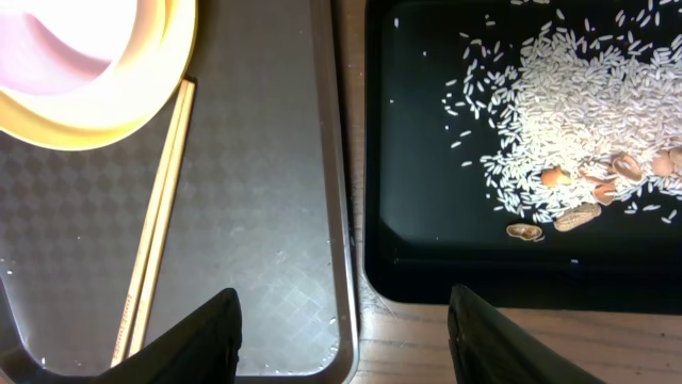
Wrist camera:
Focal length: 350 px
The TCP must translate sideways to align with the chopstick located at [172, 138], by 11.3 centimetres to the left.
The TCP must translate sideways to align with the yellow plate located at [131, 105], by 13.8 centimetres to the left.
The TCP must translate sideways to align with the black tray located at [604, 267], by 17.8 centimetres to the right.
Measured along the approach axis, the fingertips are short of the yellow plate located at [131, 105] by 15.7 centimetres.
The approach depth from the fingertips to the black tray located at [604, 267] is about 11.7 centimetres.
For the arm to point straight at the chopstick located at [172, 138], its up/down shift in the gripper's own frame is 0.7 centimetres up.
